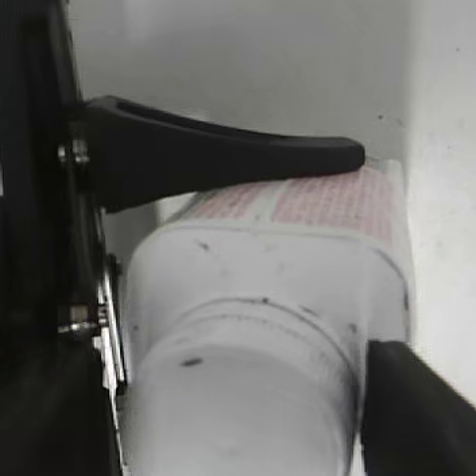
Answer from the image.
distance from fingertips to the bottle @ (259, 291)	0.020 meters
